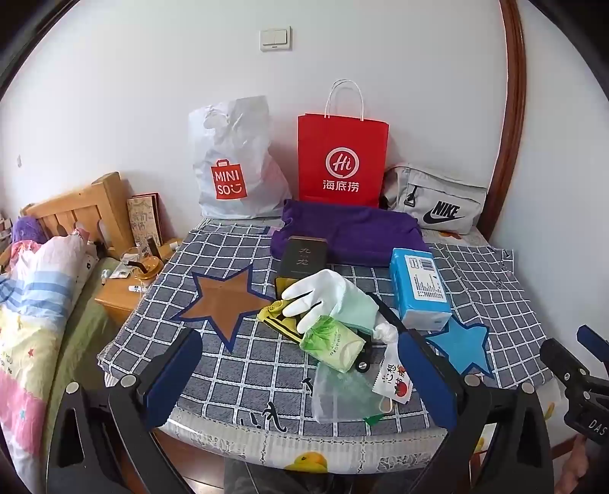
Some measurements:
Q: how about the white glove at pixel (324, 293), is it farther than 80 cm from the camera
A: No
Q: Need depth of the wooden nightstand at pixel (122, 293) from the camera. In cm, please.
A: About 61.9 cm
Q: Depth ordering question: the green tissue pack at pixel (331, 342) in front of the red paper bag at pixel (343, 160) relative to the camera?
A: Yes
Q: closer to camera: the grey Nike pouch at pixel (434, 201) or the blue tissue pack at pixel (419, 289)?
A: The blue tissue pack
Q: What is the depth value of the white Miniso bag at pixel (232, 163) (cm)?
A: About 48.5 cm
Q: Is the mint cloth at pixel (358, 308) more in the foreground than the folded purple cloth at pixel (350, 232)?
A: Yes
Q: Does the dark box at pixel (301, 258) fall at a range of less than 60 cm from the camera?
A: Yes
